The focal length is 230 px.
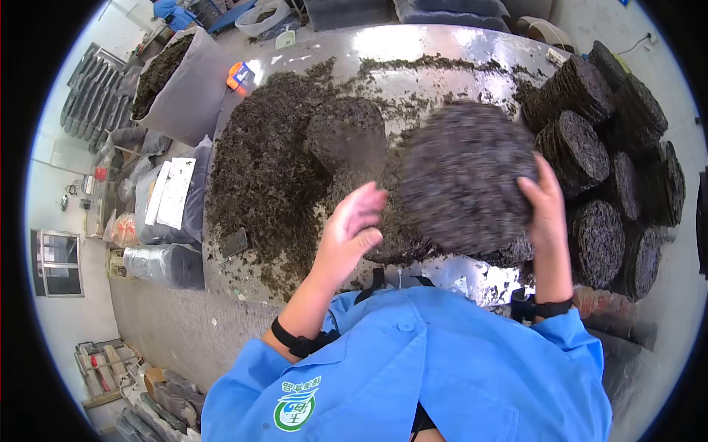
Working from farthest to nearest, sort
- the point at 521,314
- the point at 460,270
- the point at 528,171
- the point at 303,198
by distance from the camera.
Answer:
1. the point at 303,198
2. the point at 460,270
3. the point at 521,314
4. the point at 528,171

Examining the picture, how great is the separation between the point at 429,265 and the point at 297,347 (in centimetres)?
45.4

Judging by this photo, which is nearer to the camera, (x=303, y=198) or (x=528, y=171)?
(x=528, y=171)

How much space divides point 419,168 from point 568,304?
0.304 m

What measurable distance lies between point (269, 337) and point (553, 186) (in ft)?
1.498

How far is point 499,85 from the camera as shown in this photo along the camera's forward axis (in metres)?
0.637

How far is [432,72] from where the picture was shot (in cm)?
68.2

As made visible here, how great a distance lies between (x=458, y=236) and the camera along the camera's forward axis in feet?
0.904

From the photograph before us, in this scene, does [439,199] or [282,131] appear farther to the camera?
[282,131]

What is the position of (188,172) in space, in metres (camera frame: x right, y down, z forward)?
(-0.749, -0.202, 0.700)

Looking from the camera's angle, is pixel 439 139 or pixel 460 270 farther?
pixel 460 270

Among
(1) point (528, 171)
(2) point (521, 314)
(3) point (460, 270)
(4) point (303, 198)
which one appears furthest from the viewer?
(4) point (303, 198)

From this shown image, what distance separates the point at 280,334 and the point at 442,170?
1.018 ft

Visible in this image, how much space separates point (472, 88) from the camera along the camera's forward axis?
0.653m

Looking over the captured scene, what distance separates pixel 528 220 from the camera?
26.3 cm

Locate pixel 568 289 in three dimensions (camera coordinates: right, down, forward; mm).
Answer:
(285, 98, 219)

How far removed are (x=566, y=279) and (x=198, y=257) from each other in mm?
1190

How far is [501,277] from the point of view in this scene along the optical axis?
590 millimetres

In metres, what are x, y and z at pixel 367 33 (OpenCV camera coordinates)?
(-0.008, -0.837, 0.752)

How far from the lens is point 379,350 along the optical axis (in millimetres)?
207

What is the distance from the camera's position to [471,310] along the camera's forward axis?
275 millimetres

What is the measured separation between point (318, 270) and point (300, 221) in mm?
442

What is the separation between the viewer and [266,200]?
676 millimetres
